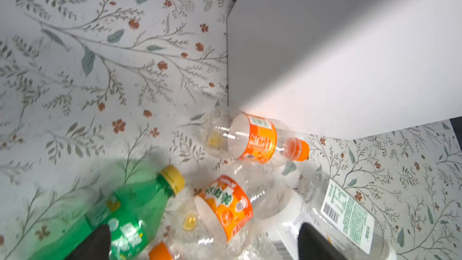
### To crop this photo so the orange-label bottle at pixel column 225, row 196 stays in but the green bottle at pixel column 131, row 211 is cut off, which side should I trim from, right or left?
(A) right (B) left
B

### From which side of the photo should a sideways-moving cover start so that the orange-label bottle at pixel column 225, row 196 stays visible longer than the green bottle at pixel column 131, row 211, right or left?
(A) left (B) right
A

